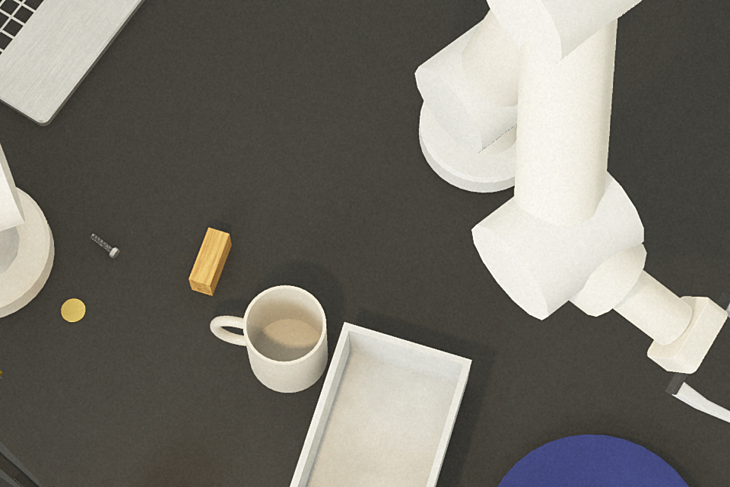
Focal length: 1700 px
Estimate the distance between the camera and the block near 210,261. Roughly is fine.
173 centimetres.
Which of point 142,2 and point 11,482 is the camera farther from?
Point 142,2.
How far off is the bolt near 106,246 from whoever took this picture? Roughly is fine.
176 centimetres.
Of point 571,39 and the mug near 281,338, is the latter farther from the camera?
Yep.
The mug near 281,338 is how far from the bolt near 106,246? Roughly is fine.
21 centimetres.
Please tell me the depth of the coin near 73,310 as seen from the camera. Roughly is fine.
174 centimetres.
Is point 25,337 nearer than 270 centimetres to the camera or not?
Yep.
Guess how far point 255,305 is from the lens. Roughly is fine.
165 centimetres.
